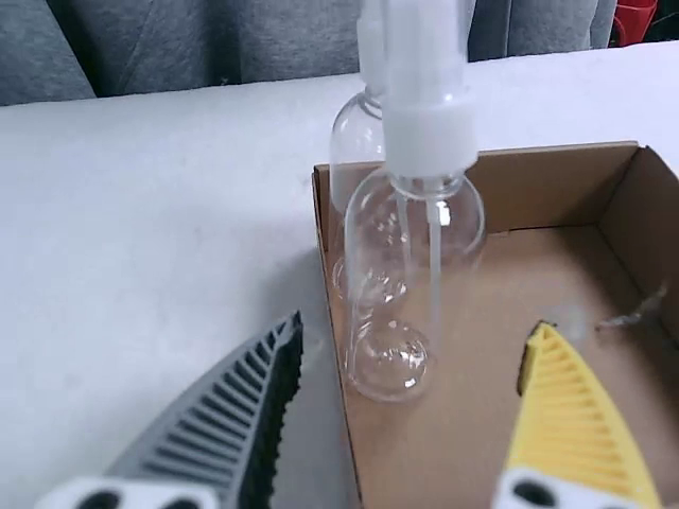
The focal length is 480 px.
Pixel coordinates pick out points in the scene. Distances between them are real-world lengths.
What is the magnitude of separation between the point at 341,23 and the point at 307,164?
10.6 centimetres

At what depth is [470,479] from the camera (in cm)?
18.1

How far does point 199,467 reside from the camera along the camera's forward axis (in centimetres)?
8.2

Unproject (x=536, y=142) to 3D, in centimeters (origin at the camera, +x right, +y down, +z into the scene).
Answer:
(13.9, -8.0, 34.2)

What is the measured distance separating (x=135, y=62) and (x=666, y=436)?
0.383 meters

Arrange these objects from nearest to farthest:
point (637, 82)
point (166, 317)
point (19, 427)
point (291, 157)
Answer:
point (19, 427) → point (166, 317) → point (291, 157) → point (637, 82)

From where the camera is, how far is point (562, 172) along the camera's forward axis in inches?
9.38

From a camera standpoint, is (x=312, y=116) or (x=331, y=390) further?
(x=312, y=116)

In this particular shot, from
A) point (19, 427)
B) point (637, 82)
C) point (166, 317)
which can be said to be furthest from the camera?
point (637, 82)

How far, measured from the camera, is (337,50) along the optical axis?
0.349 meters

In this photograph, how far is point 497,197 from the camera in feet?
0.815

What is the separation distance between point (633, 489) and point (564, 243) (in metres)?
0.201

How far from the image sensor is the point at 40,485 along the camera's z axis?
0.177m

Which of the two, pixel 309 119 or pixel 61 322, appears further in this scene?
pixel 309 119

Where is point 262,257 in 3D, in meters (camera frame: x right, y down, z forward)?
(-0.043, 0.001, 0.260)

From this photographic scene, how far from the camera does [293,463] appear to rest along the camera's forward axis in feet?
0.604

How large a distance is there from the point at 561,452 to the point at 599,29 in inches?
17.44

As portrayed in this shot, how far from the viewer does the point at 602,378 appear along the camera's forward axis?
0.211m

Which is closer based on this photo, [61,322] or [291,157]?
[61,322]

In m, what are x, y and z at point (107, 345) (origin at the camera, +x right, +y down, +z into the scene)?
(-0.107, 0.041, 0.220)

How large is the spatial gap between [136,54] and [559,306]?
12.69 inches

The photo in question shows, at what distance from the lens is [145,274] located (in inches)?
9.85

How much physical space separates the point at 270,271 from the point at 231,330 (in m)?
0.040
